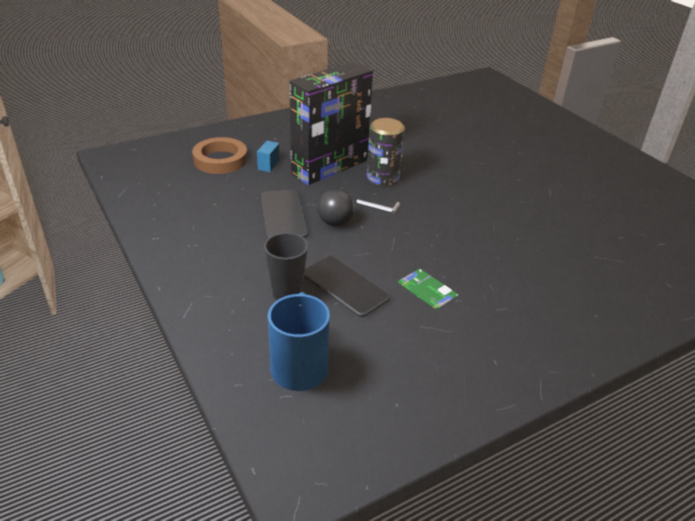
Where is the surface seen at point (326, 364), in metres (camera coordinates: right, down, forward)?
(-0.029, 0.142, 0.884)

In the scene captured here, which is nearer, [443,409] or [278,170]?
[443,409]

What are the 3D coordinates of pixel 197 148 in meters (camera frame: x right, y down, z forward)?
(-0.311, -0.233, 1.343)

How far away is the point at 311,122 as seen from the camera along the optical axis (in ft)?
3.97

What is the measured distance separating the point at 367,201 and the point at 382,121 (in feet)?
0.53

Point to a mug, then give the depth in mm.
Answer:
(302, 352), 833 mm

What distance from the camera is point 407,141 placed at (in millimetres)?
1451

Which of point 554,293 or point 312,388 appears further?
point 554,293

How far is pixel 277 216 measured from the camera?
3.895 feet

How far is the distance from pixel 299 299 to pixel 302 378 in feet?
0.35

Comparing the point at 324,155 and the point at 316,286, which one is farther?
the point at 324,155

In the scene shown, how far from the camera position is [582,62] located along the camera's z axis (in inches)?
92.47

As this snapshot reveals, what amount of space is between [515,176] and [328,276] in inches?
20.46

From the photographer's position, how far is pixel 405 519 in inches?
61.53

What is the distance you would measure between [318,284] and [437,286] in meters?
0.20

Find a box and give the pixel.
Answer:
[329, 121]

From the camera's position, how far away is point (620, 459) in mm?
1721

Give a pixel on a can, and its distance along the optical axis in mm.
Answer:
(385, 152), 1244 mm

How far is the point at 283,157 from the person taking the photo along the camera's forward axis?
137.4cm

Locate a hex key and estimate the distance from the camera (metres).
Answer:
(379, 206), 1.230 metres

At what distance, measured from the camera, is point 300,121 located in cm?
122.4
